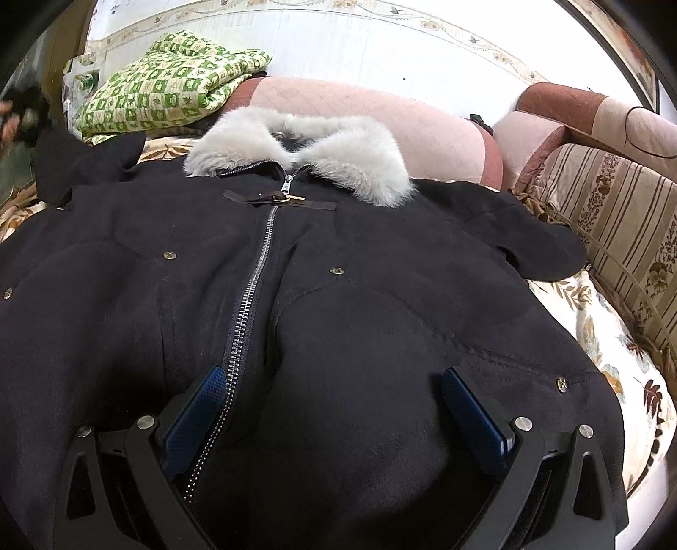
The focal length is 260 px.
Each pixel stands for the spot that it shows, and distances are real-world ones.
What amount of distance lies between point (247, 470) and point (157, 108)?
0.70m

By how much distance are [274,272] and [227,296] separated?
3.6 cm

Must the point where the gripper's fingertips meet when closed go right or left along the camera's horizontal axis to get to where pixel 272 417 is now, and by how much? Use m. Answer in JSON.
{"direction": "left", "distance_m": 0.024}

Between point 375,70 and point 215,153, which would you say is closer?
point 215,153

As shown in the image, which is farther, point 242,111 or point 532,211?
point 532,211

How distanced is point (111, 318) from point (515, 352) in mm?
209

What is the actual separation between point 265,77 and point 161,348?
2.468ft

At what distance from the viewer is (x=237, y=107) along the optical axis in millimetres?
489

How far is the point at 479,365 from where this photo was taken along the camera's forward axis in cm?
11.4

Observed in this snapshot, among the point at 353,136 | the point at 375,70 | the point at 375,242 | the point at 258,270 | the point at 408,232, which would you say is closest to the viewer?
the point at 258,270

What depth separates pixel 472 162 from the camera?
1.836ft

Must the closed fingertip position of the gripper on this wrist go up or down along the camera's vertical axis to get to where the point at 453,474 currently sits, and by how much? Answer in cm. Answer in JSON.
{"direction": "down", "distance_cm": 2.9}

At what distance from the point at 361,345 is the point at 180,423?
0.259 ft

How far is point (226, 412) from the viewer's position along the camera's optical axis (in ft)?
0.30

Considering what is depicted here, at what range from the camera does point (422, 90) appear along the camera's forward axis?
2.163 feet

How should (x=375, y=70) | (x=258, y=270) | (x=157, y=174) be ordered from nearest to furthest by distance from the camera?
(x=258, y=270) < (x=157, y=174) < (x=375, y=70)

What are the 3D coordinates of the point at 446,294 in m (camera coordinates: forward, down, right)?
(0.161, 0.002, 0.074)

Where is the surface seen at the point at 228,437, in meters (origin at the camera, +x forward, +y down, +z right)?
(0.084, 0.057, -0.041)

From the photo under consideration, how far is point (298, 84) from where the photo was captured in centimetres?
50.1

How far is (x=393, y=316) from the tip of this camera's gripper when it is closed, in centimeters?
3.8

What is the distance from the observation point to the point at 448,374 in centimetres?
10.0

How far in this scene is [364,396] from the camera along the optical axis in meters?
0.09

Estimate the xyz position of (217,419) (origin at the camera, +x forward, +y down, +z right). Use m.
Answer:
(0.089, 0.052, -0.047)

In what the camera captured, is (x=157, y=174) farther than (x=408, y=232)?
Yes

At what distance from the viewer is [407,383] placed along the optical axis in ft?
0.33

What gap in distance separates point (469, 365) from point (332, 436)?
0.08 meters

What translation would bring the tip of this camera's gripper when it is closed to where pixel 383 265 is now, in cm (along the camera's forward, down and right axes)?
(5.5, -5.5, 3.4)
